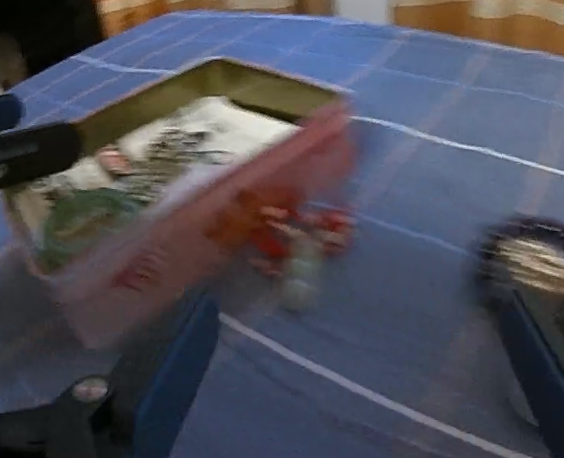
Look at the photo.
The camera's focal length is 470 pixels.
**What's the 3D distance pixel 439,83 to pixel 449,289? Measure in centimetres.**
22.0 cm.

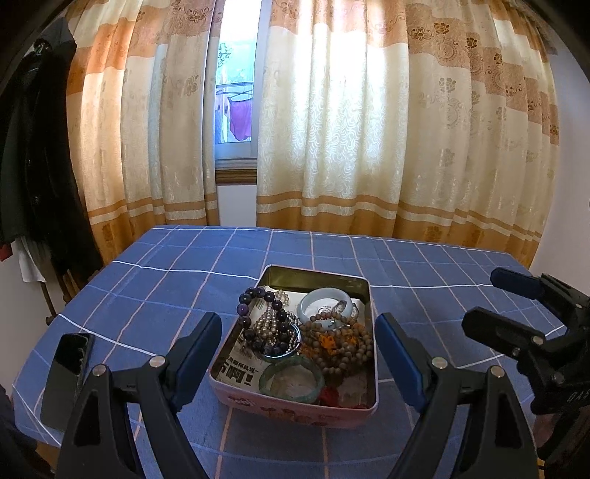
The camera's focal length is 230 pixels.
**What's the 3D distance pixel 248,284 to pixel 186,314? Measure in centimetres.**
11.1 cm.

